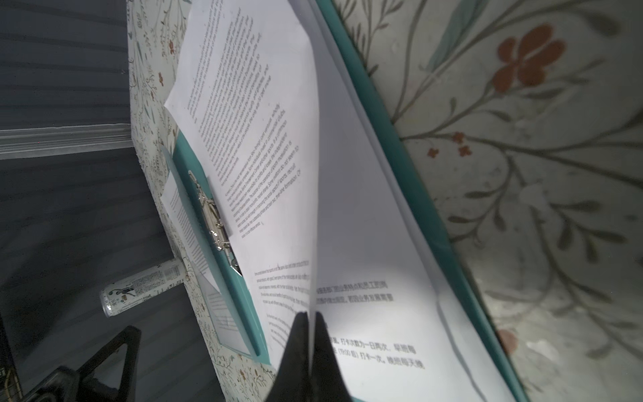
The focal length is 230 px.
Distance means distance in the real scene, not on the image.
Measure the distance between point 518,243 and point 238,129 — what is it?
17.4 cm

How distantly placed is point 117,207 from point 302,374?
0.735 metres

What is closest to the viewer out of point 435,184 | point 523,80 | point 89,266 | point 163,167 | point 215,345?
point 523,80

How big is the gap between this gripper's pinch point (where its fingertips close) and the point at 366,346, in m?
0.070

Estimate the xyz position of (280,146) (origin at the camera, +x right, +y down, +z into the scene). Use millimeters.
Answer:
(-19, -29, 142)

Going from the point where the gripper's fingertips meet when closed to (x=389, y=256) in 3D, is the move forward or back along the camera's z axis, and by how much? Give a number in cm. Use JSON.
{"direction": "forward", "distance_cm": 1.9}

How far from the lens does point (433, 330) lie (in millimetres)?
105

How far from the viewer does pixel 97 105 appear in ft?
1.786

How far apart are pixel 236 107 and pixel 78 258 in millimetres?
630

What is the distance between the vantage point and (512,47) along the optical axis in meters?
0.067

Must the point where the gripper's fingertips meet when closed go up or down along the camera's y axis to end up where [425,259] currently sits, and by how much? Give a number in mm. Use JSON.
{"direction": "up", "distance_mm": 24}

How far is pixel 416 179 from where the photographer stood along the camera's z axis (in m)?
0.095

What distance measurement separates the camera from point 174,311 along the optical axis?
594 mm

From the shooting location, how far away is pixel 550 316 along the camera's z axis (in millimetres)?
75

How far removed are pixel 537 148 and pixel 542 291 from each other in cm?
4.5

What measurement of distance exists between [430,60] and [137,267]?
72.7cm

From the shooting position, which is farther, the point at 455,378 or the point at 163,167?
the point at 163,167

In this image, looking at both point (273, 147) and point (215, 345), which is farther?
point (215, 345)

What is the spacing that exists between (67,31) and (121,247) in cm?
43.4

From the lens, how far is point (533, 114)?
6.7 centimetres

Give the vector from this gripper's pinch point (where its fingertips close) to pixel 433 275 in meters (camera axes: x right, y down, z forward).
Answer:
(0.055, -0.018, 0.005)

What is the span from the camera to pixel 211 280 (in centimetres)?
37.2

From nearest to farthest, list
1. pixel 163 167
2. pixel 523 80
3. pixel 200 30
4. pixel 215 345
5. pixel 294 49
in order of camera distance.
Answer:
pixel 523 80 → pixel 294 49 → pixel 200 30 → pixel 163 167 → pixel 215 345

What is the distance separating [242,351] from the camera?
34.0 centimetres

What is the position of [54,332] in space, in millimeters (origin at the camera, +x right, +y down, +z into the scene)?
(-533, 267, 470)

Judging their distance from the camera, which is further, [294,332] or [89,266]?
[89,266]

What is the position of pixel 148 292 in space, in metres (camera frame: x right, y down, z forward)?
(-0.331, 0.186, 0.465)
